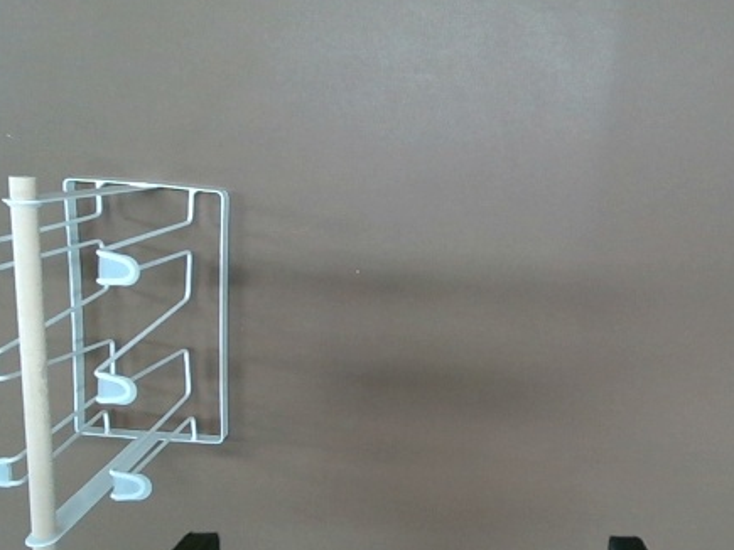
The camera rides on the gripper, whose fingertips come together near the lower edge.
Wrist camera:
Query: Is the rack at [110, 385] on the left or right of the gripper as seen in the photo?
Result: left
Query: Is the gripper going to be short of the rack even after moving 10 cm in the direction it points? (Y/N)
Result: Y
